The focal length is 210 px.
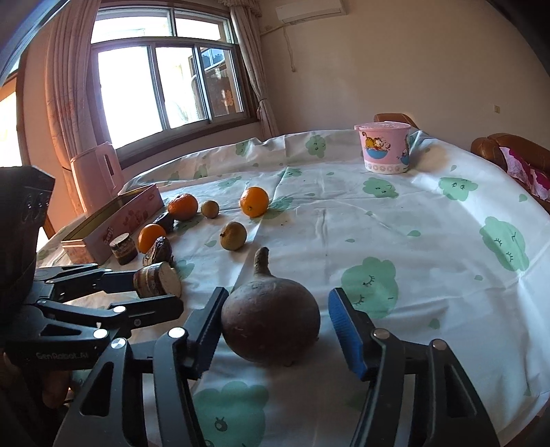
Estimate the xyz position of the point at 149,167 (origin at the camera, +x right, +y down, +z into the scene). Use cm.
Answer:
(-91.7, -49.4, 125.0)

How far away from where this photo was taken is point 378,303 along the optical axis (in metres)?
0.12

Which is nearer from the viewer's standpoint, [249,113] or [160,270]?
[160,270]

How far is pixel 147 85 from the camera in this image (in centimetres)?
111.0

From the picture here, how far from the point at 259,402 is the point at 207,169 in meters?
0.50

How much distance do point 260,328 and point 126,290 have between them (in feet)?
0.45

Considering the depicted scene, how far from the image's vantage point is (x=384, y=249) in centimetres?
16.1

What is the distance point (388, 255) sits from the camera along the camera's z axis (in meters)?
0.15

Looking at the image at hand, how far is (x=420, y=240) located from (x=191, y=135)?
1820 millimetres

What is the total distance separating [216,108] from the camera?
1.81 metres

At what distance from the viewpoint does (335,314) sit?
3.98 inches

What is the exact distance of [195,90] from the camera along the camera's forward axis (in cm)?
153.4

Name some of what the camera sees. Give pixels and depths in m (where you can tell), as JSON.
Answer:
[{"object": "pink jug", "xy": [96, 172]}, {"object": "pink cartoon tub", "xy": [385, 148], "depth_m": 0.289}, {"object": "round purple-brown root", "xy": [270, 318], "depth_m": 0.082}, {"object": "open pink tin box", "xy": [113, 220], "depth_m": 0.259}]

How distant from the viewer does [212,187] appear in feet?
1.32

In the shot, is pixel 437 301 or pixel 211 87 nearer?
pixel 437 301

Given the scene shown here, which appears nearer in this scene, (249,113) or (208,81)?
(208,81)

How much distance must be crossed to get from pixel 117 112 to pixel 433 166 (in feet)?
5.72

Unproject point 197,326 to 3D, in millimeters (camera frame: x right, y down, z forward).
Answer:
(-34, 38, 79)
